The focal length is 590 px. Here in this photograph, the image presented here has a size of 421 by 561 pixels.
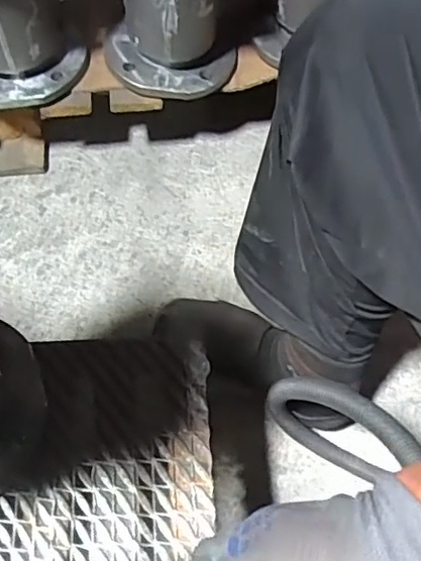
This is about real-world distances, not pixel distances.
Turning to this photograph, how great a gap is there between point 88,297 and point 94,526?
372mm

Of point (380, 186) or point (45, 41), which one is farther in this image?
point (45, 41)

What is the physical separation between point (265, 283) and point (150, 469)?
0.715 feet

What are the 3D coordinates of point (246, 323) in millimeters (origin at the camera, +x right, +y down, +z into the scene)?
(44, 53, 736)

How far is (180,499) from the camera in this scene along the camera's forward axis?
19.87 inches

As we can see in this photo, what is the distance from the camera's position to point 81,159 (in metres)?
0.902

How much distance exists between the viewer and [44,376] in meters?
0.549

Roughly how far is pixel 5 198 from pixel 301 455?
0.551m

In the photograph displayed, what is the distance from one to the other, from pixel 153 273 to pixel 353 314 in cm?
35.3

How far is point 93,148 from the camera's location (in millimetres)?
911

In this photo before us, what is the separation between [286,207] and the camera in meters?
0.529

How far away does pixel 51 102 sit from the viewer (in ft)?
2.517

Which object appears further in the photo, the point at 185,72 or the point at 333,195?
the point at 185,72

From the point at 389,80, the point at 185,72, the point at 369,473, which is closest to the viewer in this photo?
the point at 389,80

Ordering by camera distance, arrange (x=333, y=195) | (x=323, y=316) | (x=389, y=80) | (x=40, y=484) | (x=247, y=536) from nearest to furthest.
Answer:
(x=247, y=536) < (x=389, y=80) < (x=333, y=195) < (x=40, y=484) < (x=323, y=316)

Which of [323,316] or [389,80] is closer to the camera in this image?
[389,80]

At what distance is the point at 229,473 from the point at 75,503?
0.861 feet

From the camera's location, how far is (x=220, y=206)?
2.899ft

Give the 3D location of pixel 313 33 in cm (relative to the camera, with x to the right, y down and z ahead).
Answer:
(6.5, -15.7, 38.0)

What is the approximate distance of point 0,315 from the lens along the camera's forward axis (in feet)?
2.584

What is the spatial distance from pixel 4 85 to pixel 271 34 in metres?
0.363

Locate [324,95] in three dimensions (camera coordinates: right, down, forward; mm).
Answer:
(72, -117, 381)

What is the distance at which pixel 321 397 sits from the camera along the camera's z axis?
54.9 cm
